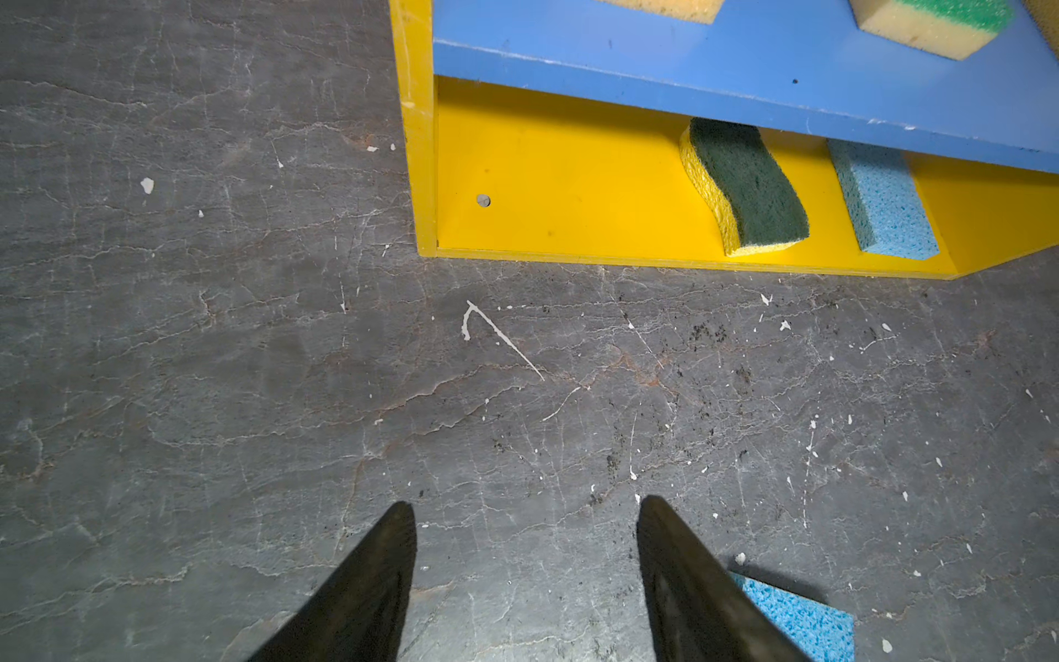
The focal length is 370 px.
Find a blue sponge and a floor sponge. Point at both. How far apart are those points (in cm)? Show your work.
Blue sponge: pixel (891, 226), depth ≈ 32.6 cm
Floor sponge: pixel (733, 171), depth ≈ 28.9 cm
Offset in the image plane ≈ 16.3 cm
Depth offset = 32.6 − 28.9 = 3.7 cm
Straight-line distance = √(offset in the image plane² + depth offset²) = √(16.3² + 3.7²) = 16.7 cm
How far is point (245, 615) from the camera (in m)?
0.175
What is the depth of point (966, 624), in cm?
25.7
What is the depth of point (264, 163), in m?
0.244
